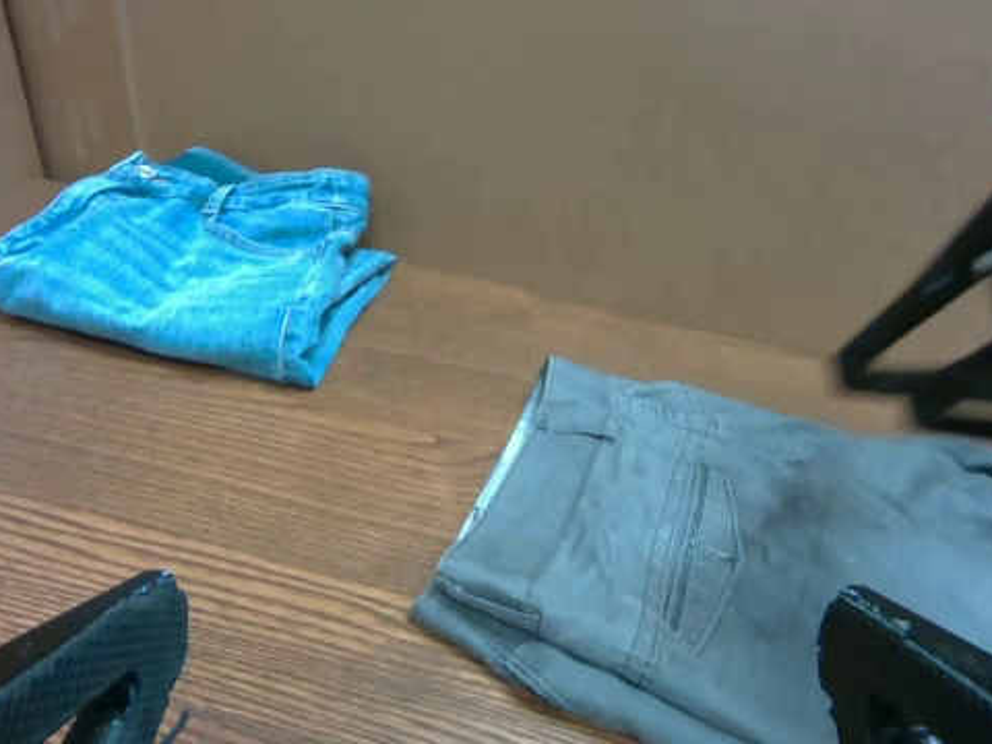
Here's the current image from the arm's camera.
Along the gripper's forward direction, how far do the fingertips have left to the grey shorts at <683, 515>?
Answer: 22.1 cm
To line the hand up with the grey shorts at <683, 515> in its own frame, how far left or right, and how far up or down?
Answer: 9.4 cm to the right / 15.6 cm down
